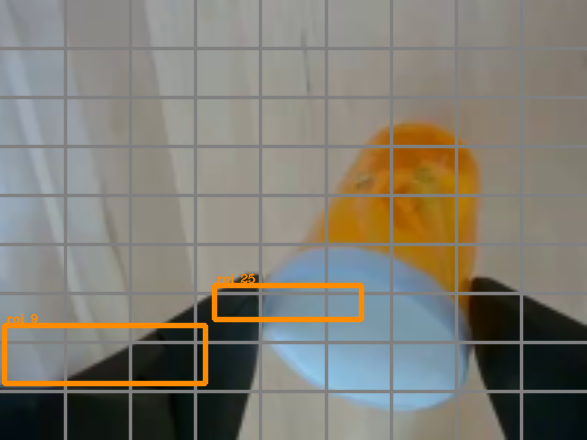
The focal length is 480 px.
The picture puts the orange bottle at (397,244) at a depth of 9 centimeters.
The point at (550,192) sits 17 centimeters from the camera.
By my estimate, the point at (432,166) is 12 centimeters from the camera.
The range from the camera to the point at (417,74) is 18 centimeters.
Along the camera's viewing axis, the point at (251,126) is 21 centimeters out.
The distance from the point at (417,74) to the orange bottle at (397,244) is 11 centimeters.
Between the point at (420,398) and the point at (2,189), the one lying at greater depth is the point at (2,189).
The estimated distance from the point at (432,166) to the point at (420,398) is 6 centimeters.
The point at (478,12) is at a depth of 16 centimeters.
